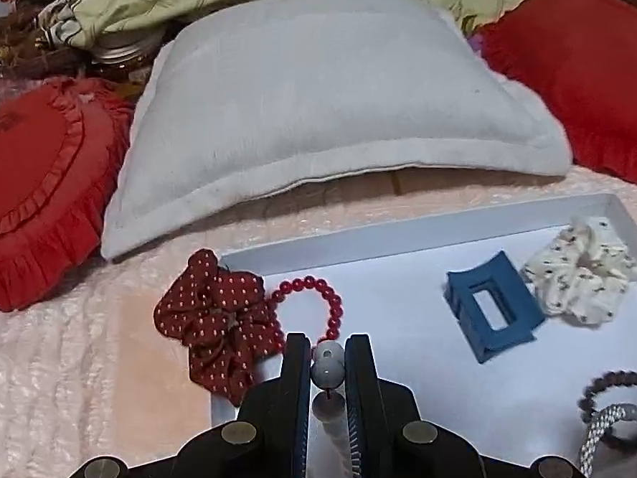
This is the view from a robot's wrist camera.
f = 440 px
**Question:** What displacement of the cream scrunchie at (581, 274), in camera-frame left/right, up/down and forward/back, would make it coincide with the white pillow at (330, 105)? A rough figure will do.
**Answer:** left: 18 cm, up: 13 cm, forward: 6 cm

**Question:** Is the measured width of the red dotted scrunchie at (219, 328) below 20 cm? Reply YES or NO.
**Answer:** YES

**Question:** The red dotted scrunchie at (219, 328) is the target. Which way does the white pillow at (330, 105) have to move in the image to reach it, right or left?
**Answer:** left

**Question:** Please state whether the red dotted scrunchie at (219, 328) is down or up from the white pillow at (330, 105) in the image frame.
**Answer:** down

